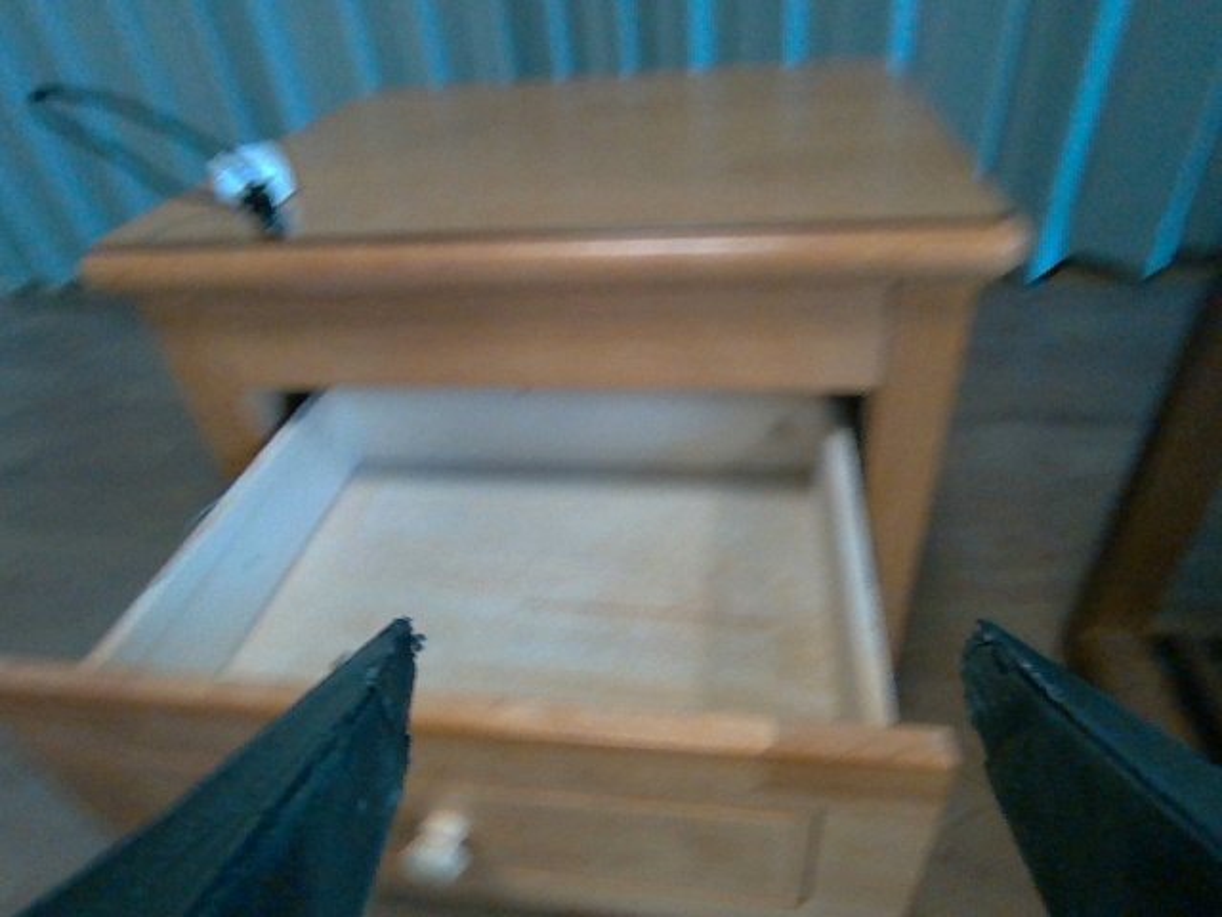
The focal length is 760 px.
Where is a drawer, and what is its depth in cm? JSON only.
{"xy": [573, 574], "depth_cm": 45.9}
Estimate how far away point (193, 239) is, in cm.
41.5
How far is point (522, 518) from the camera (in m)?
0.501
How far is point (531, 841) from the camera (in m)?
0.303
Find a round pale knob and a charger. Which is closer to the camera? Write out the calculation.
Round pale knob: pixel (438, 845), depth ≈ 29.3 cm
Charger: pixel (245, 178), depth ≈ 40.9 cm
Comparison: 29.3 < 40.9
Answer: round pale knob
